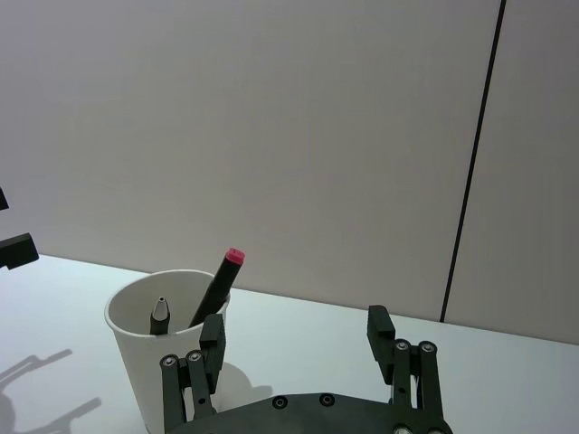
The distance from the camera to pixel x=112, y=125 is 0.45 m.
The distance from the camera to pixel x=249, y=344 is 0.40 m.
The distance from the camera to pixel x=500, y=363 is 0.37 m.
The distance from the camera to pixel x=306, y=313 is 0.45 m.
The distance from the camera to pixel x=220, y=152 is 0.43 m.
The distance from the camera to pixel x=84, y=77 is 0.44 m.
